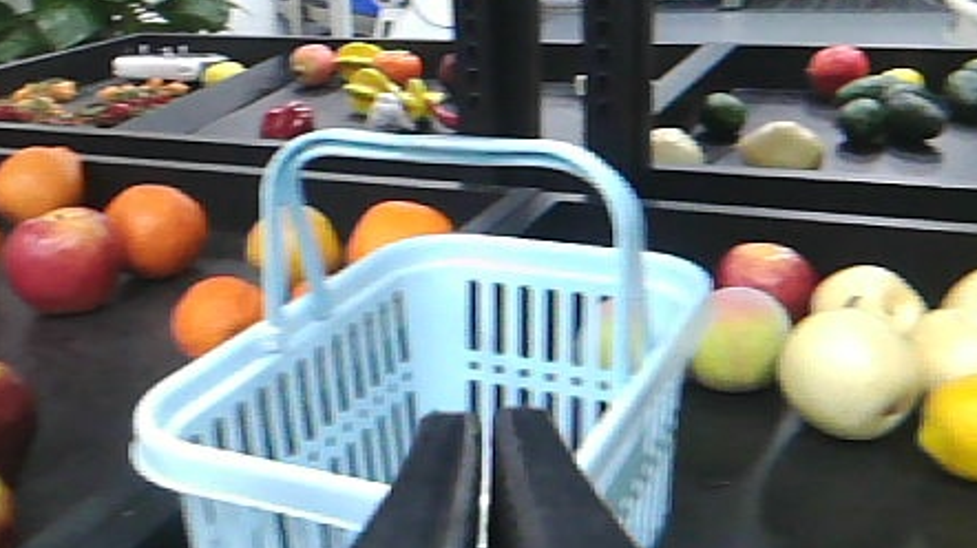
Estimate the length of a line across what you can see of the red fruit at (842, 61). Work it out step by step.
True size ~ 8.1 cm
Opposite edges: (811, 81), (860, 51)
Apparent size = sqrt((860 - 811)**2 + (81 - 51)**2) = 57 px
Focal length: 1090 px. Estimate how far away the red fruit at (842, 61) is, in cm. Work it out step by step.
Distance = focal length * true size / apparent size = 1090 * 8.1 / 57 = 154.9 cm
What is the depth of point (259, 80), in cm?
190.0
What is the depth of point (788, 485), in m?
0.666
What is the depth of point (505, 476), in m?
0.100
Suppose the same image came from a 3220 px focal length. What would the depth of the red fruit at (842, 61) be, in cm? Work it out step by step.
Distance = focal length * true size / apparent size = 3220 * 8.1 / 57 = 457.6 cm
